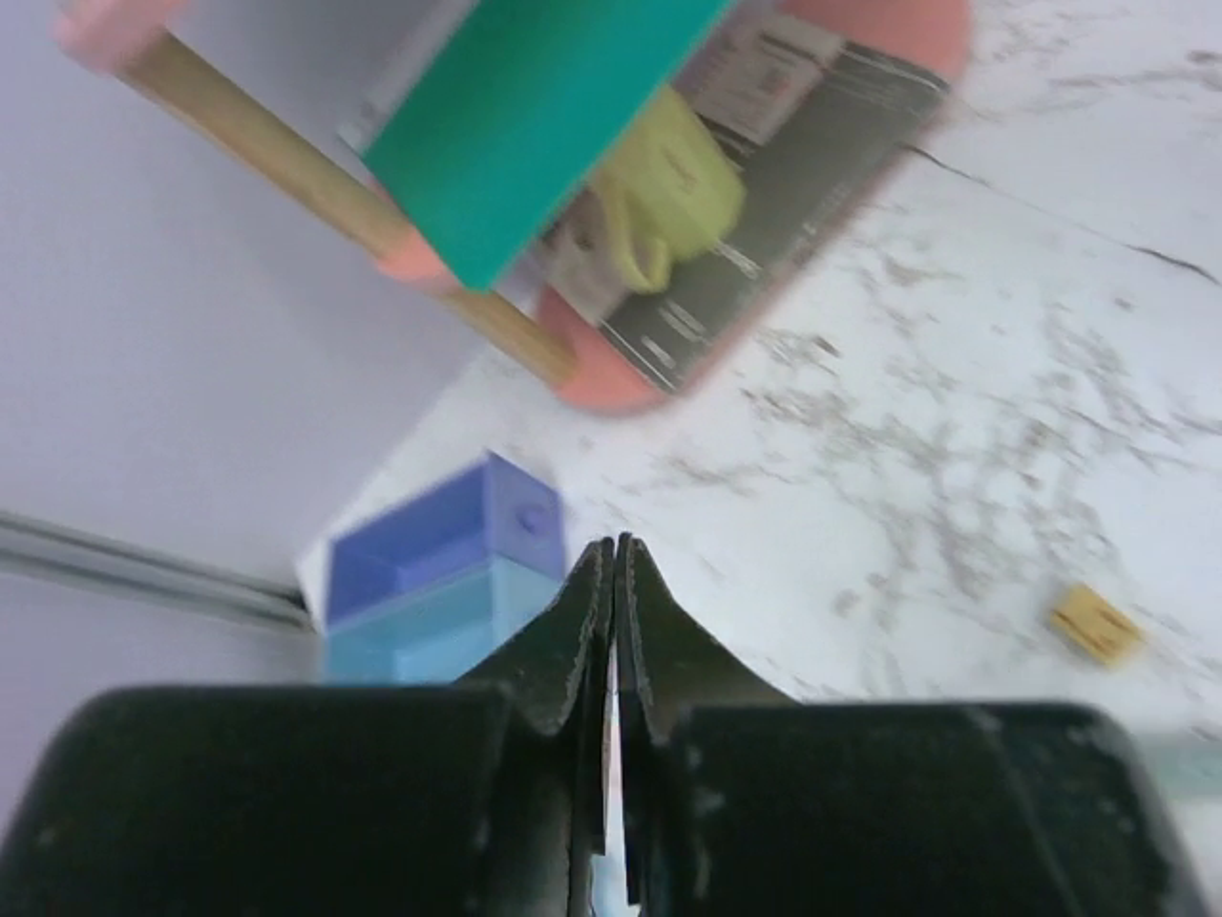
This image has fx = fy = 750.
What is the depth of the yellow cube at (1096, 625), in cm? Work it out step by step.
Physical size ≈ 2.2 cm
Edges: (1081, 645), (1112, 606)
Size in pixels = √((1112 − 1081)² + (645 − 606)²) = 50 px
Depth = focal length × physical size / size in pixels = 750 × 2.2 / 50 = 33.0 cm
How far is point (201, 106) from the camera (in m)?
0.325
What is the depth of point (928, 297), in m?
0.446
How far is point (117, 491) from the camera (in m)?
0.565
